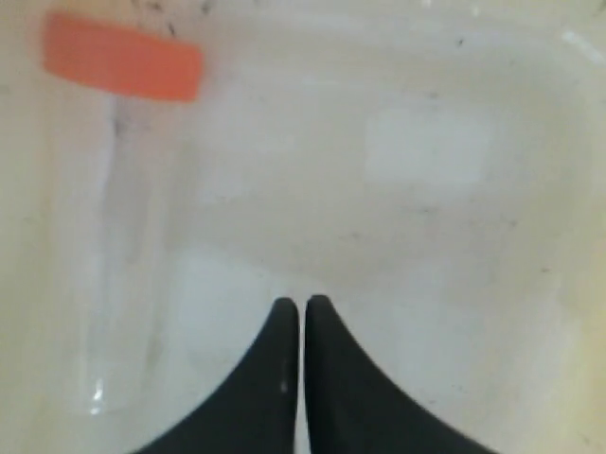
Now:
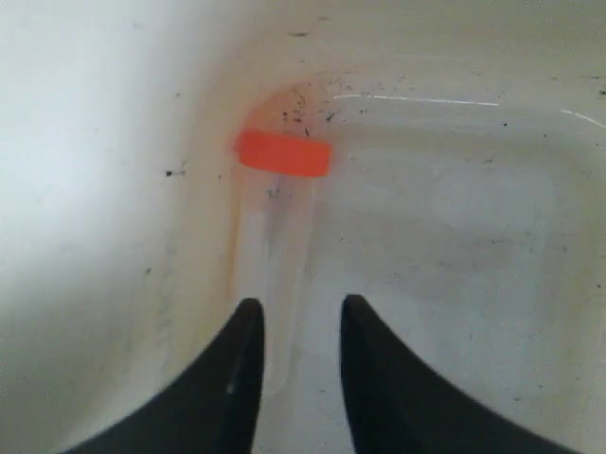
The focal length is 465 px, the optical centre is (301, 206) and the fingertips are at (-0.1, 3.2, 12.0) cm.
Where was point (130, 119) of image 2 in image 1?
out of view
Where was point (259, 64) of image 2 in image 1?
out of view
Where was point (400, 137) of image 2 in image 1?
[313, 48]
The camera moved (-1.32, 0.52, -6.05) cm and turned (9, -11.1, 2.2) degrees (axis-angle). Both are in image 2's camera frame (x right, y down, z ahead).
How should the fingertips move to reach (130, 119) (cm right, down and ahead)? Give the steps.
In image 1: out of view, so can't triangulate
Depth ≈ 11.3 cm
Right of the camera = (x - centre x) · depth / focal length = (130 - 301) · 11.3 / 465 = -4.2 cm
Down from the camera = (y - centre y) · depth / focal length = (119 - 206) · 11.3 / 465 = -2.1 cm
From the fingertips = (right, down, depth) - fingertips = (-4.2, -2.1, 11.3) - (-0.1, 3.2, 12.0) = (-4.1, -5.3, -0.7) cm
If I closed now, would that point be between the fingertips? no
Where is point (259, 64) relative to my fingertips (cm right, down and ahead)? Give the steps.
In image 1: out of view, so can't triangulate
Depth ≈ 14.4 cm
Right of the camera = (x - centre x) · depth / focal length = (259 - 301) · 14.4 / 465 = -1.3 cm
Down from the camera = (y - centre y) · depth / focal length = (64 - 206) · 14.4 / 465 = -4.4 cm
From the fingertips = (right, down, depth) - fingertips = (-1.3, -4.4, 14.4) - (-0.1, 3.2, 12.0) = (-1.2, -7.6, 2.4) cm
If I closed now, would that point be between the fingertips? no
